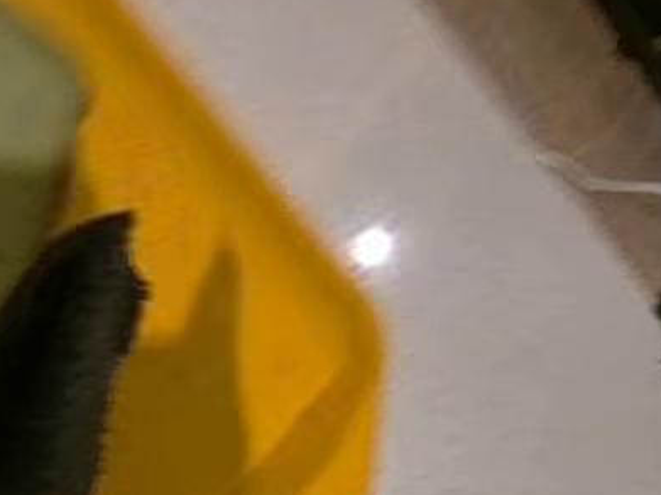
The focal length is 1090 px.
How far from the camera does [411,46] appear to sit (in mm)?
515

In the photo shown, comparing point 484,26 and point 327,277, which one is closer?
point 327,277

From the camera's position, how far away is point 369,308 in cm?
46.3

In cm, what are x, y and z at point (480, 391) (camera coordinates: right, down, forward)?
(7.0, 6.8, 50.8)

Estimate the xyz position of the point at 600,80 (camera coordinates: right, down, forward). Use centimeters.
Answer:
(42.4, -26.0, 175.3)

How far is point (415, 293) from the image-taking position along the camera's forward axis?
496 millimetres

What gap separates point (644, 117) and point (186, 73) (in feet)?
4.848

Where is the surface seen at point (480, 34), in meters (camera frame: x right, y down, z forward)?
(0.219, -0.309, 1.633)

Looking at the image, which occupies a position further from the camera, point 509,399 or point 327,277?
point 509,399

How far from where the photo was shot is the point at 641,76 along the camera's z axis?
1798mm

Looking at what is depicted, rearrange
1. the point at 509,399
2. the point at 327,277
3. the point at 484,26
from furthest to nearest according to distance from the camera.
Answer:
1. the point at 484,26
2. the point at 509,399
3. the point at 327,277

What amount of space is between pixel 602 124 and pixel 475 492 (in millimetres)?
1326

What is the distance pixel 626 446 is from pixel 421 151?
0.185 metres

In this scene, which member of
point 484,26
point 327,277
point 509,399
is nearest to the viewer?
point 327,277

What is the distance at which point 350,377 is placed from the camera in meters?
0.468

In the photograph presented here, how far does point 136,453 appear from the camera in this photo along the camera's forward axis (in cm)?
42.1

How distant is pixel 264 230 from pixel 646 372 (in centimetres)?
22.8

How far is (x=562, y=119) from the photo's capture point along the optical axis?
66.71 inches

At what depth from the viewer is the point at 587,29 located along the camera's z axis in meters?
1.749

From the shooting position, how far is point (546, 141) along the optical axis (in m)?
1.668

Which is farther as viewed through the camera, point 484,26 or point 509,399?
point 484,26

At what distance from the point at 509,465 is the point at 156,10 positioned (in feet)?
0.850

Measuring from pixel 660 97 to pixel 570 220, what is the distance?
4.397 feet
